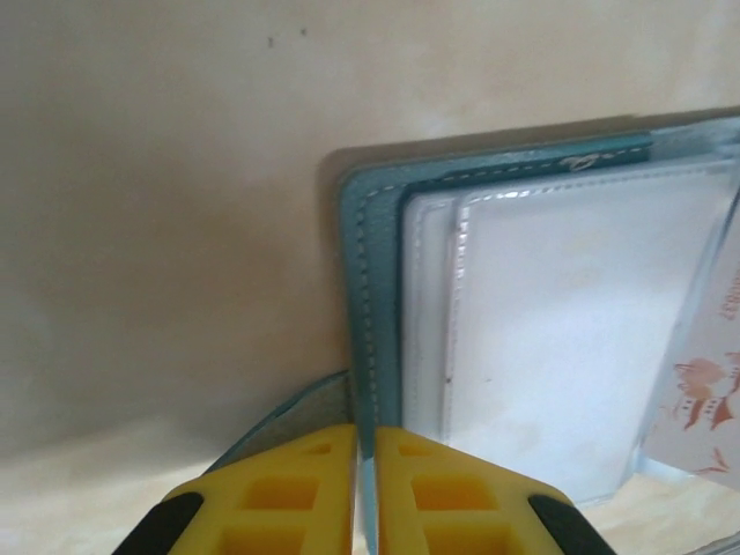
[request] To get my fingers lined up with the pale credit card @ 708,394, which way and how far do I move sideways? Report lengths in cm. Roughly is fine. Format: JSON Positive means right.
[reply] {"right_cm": 8}
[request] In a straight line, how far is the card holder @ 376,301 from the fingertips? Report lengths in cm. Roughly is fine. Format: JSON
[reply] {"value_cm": 3}
